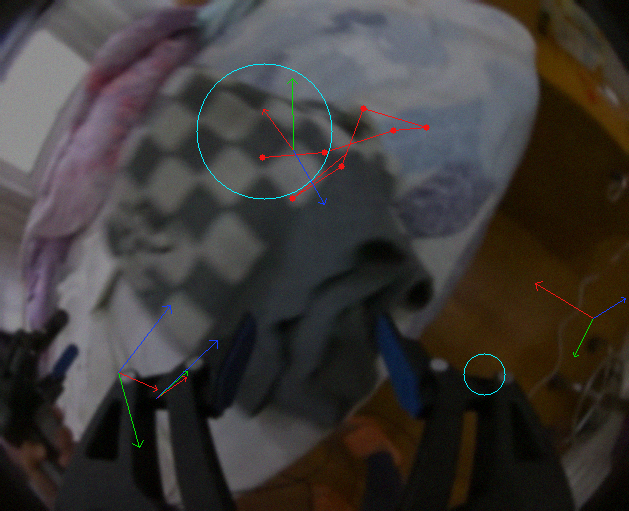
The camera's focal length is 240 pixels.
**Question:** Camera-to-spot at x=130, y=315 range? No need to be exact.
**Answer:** The camera is 13 in from the spot at x=130, y=315.

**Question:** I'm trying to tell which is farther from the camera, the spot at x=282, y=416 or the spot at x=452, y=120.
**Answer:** The spot at x=452, y=120 is more distant.

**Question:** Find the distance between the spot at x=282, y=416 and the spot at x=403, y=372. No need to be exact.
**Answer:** It comes to 8 in.

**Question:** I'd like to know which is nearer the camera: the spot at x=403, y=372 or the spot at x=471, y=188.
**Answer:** That would be the spot at x=403, y=372.

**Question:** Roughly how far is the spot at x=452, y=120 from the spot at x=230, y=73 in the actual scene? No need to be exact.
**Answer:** Estimated: 20 in.

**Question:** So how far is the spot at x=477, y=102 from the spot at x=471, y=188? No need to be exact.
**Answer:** The distance is about 6 in.

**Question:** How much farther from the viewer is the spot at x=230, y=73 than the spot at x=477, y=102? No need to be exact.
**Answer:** Just about 7 in.

